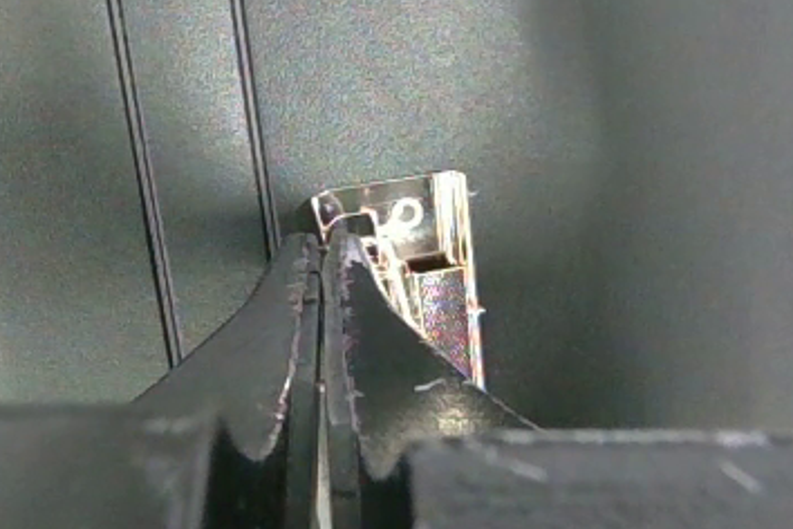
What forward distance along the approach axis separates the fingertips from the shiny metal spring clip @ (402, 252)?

0.6 cm

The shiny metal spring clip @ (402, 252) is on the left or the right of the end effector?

Right

